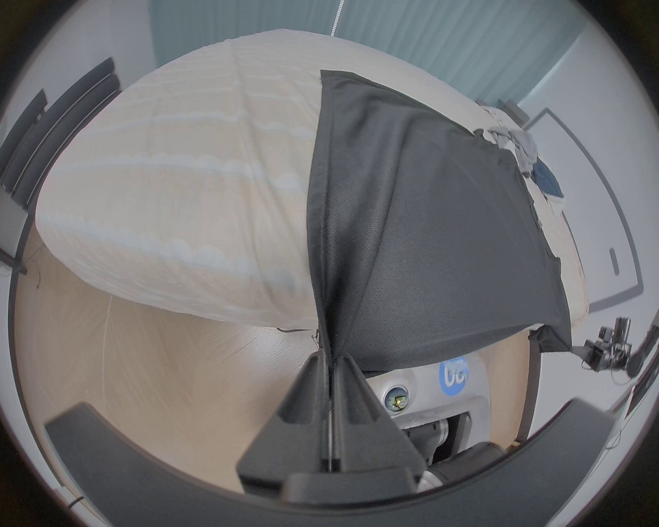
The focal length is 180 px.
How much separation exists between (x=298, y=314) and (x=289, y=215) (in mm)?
88

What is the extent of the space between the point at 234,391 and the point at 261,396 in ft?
0.26

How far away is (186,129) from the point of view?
0.13 metres

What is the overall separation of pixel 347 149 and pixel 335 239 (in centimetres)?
10.1

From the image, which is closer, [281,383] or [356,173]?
[356,173]

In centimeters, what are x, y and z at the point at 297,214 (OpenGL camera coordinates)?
(-2.3, 3.6, -12.7)

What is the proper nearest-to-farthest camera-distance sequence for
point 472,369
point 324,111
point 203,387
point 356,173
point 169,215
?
point 169,215, point 356,173, point 324,111, point 472,369, point 203,387

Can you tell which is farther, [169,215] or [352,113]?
[352,113]

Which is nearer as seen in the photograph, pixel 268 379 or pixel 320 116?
pixel 320 116

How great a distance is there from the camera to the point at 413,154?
0.18 metres

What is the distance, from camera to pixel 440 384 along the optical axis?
0.886ft

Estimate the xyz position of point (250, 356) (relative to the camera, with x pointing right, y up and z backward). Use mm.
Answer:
(-226, -268, -453)

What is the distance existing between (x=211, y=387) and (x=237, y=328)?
0.20 metres

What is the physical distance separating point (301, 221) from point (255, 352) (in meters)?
0.48

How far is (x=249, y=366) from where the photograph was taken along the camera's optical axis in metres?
0.44

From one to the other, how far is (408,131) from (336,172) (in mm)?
149

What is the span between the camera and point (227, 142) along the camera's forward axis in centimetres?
13.2

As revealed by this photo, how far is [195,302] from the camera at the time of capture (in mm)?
160

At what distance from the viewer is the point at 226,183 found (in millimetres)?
121

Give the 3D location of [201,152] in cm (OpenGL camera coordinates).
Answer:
(-11.4, 10.0, -12.3)

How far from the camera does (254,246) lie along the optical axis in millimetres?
118

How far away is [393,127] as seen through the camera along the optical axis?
18.1cm

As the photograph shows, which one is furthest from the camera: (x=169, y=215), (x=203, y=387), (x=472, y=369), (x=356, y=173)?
(x=203, y=387)
